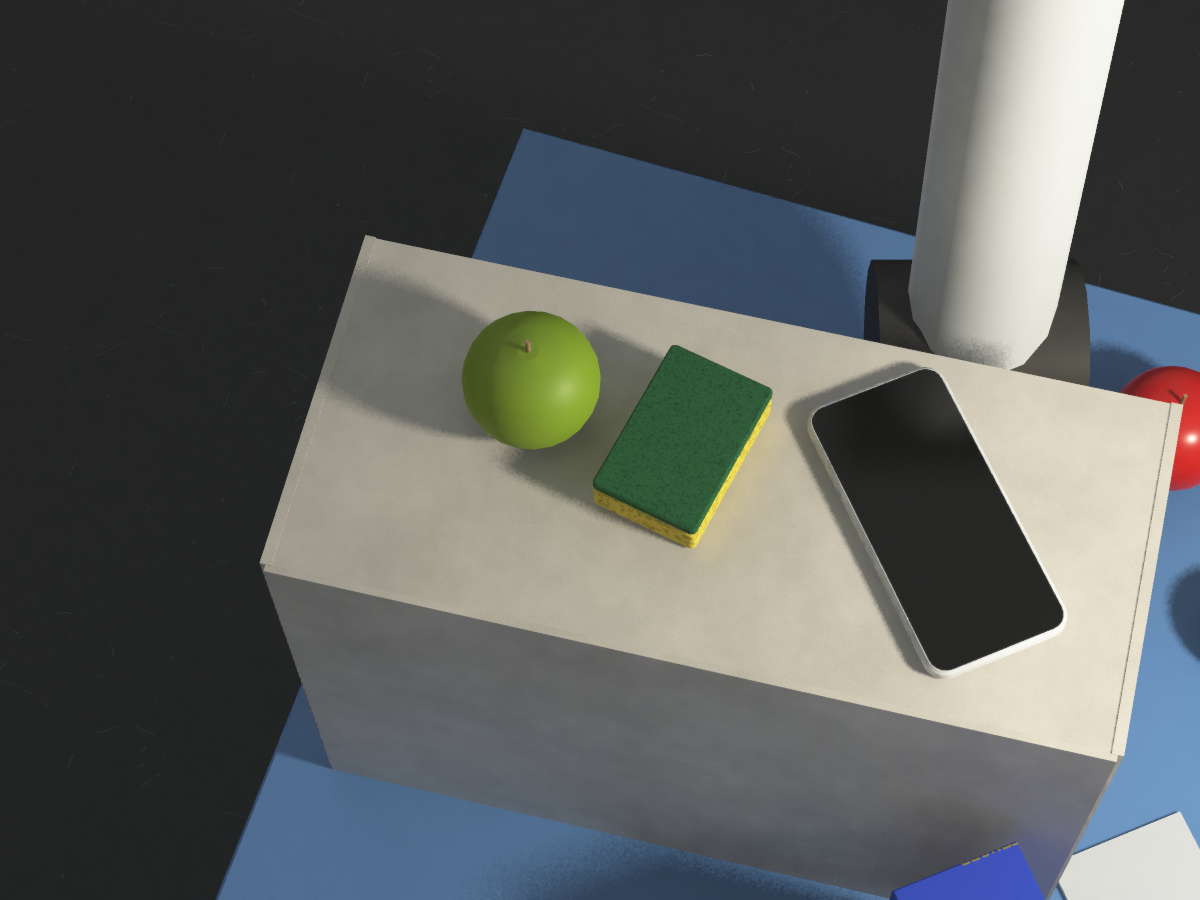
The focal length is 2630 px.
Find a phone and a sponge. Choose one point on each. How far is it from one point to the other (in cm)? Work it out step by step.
Phone: at (936, 523), depth ≈ 129.4 cm
Sponge: at (682, 446), depth ≈ 129.6 cm
Gap in the image plane ≈ 13.1 cm
Depth gap = 129.6 - 129.4 = 0.2 cm
Straight-line distance = √(gap in the image plane² + depth gap²) = √(13.1² + 0.2²) = 13.1 cm
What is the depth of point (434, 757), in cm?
151.2
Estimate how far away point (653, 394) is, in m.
1.309
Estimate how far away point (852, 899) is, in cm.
154.6
